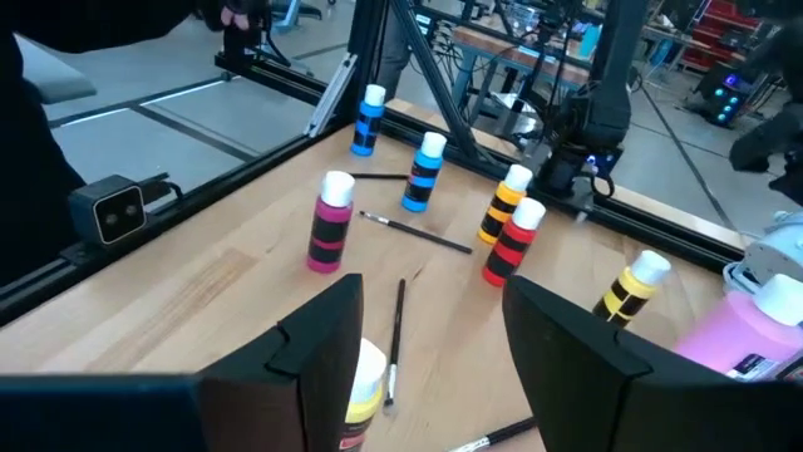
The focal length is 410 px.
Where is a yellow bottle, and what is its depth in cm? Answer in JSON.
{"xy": [511, 190], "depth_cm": 46.7}
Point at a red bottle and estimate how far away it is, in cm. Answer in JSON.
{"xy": [517, 236], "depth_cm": 41.2}
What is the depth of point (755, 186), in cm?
368.9
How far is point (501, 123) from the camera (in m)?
3.011
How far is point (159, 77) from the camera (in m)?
2.604
